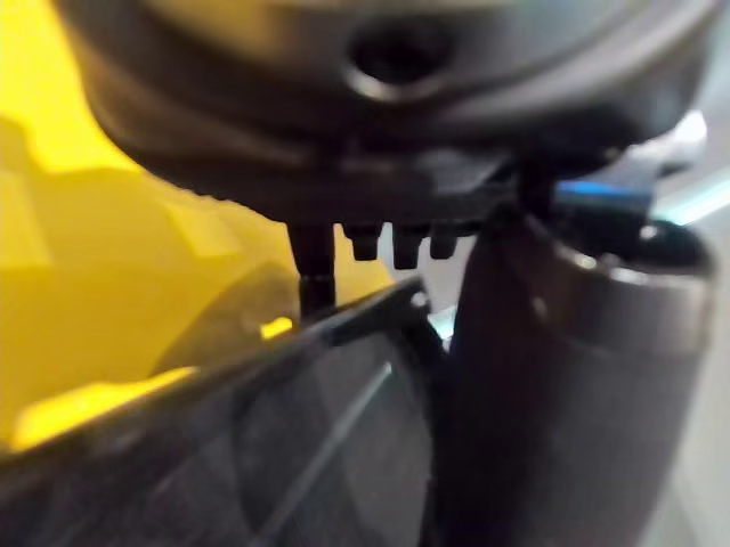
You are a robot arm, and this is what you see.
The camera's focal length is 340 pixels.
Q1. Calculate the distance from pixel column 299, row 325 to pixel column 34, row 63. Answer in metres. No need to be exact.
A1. 0.10

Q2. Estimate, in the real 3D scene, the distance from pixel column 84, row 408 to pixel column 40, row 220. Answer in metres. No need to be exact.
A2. 0.06

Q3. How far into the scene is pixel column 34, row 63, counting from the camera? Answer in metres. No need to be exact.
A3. 0.09

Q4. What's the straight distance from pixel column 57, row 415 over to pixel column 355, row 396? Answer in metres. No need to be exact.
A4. 0.09

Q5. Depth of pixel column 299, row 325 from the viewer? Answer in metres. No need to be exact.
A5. 0.13

